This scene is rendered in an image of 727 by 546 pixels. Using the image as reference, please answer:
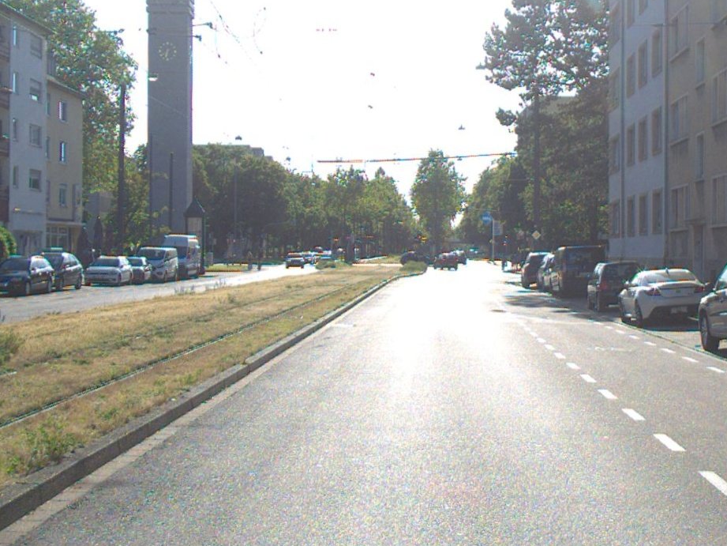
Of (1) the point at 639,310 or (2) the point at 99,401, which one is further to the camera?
(1) the point at 639,310

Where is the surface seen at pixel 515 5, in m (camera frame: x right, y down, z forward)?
(8.81, -14.87, 73.58)

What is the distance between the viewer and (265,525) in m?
7.89

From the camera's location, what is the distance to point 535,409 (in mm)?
14017

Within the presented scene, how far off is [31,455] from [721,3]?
3464 centimetres

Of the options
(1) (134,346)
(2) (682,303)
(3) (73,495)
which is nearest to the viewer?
(3) (73,495)

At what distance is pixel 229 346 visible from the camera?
21.0m

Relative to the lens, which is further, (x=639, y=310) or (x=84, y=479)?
(x=639, y=310)

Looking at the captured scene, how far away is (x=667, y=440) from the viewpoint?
1147 cm

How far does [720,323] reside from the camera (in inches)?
859

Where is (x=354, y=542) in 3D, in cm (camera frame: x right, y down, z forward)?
(-5, 146, 734)

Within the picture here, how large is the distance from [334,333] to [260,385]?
11.2 meters

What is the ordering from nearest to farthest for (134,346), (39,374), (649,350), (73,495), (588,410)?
(73,495), (588,410), (39,374), (134,346), (649,350)

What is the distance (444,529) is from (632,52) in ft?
173

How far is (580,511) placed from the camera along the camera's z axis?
8235 millimetres

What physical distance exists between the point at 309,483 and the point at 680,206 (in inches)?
1570

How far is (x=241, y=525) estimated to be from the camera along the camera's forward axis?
7.86 meters

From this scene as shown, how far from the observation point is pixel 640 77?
55895 mm

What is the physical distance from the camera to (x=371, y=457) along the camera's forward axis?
34.4 feet

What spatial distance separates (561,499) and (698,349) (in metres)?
16.1

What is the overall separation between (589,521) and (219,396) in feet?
24.2

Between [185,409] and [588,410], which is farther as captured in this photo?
[588,410]

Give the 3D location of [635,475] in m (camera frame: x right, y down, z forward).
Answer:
(2.08, 1.48, 9.67)
